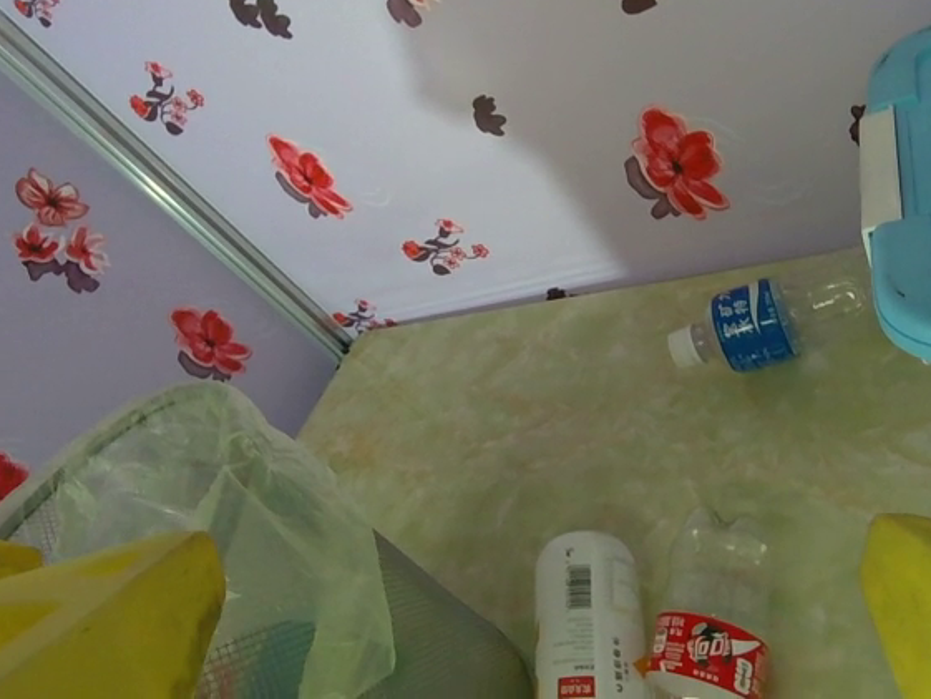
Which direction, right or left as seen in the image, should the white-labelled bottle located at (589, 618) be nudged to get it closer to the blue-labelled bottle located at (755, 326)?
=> right
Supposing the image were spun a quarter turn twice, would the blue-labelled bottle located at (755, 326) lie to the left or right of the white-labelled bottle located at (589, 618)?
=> left
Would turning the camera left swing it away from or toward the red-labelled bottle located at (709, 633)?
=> away from
